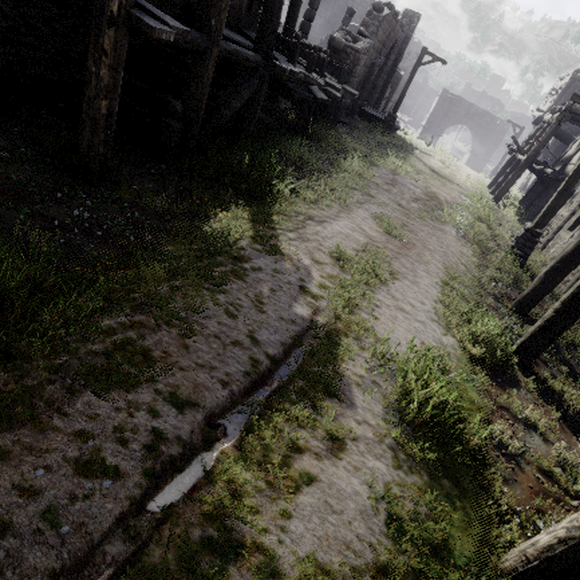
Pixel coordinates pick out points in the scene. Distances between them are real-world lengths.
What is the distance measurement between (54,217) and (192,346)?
2.69 metres

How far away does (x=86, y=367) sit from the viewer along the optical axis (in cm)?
374

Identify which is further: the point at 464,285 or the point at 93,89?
the point at 464,285

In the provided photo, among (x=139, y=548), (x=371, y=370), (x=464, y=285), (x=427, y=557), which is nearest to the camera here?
(x=139, y=548)

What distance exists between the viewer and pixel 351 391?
485cm

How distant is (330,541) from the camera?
10.7 ft

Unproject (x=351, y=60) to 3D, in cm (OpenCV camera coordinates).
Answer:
(254, -907, 1738)

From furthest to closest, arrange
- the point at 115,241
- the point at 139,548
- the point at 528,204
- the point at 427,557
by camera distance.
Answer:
1. the point at 528,204
2. the point at 115,241
3. the point at 427,557
4. the point at 139,548

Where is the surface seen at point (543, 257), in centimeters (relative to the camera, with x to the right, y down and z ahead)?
(941, -119, 1503)

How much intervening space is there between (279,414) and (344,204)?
288 inches

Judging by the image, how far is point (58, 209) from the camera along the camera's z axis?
5.97 meters

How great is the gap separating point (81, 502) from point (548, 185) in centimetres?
2552

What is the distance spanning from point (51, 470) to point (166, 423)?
0.87 meters

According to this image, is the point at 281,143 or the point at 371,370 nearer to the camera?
the point at 371,370

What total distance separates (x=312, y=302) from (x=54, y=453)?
12.3 feet

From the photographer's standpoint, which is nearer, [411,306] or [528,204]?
[411,306]

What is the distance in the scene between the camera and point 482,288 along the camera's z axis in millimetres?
9885

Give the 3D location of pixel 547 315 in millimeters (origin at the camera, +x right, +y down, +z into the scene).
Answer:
(4610, 458, 7192)

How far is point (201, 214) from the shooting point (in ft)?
23.8

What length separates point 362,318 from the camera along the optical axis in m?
6.31

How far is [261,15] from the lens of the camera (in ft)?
31.7

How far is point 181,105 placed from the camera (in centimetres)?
827

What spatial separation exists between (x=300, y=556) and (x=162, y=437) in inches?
56.4
